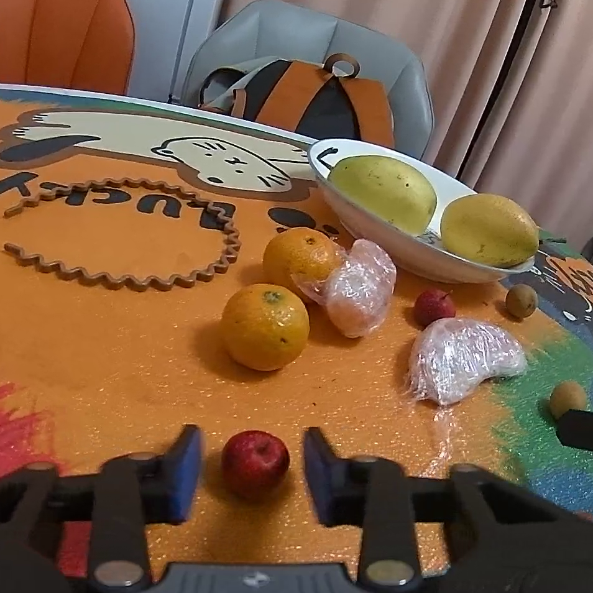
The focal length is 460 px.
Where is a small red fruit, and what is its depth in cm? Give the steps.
Location: (255, 463)
Endpoints: (222, 451), (283, 479)
Size in pixels = sqrt((283 - 222)^2 + (479 - 451)^2) = 67 px
Real size ≈ 2.4 cm
Distance = focal length * real size / size in pixels = 460 * 2.4 / 67 = 16.5 cm
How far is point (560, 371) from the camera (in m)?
0.28
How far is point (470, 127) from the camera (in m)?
1.42
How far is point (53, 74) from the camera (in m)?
0.83
